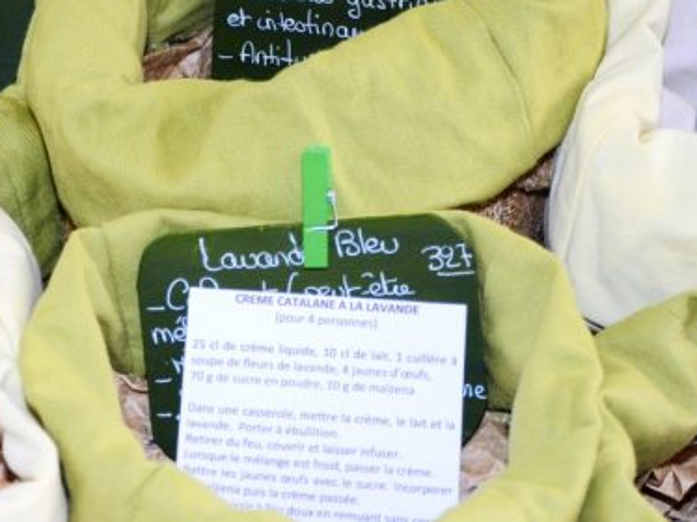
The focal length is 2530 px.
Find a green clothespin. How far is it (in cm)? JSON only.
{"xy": [315, 206], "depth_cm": 144.1}
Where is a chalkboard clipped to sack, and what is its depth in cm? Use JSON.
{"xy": [282, 269], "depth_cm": 143.3}
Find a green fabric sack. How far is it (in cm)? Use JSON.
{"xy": [341, 97], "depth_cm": 148.1}
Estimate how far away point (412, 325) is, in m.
1.419
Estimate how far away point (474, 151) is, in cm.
148.0
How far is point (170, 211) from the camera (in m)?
1.456
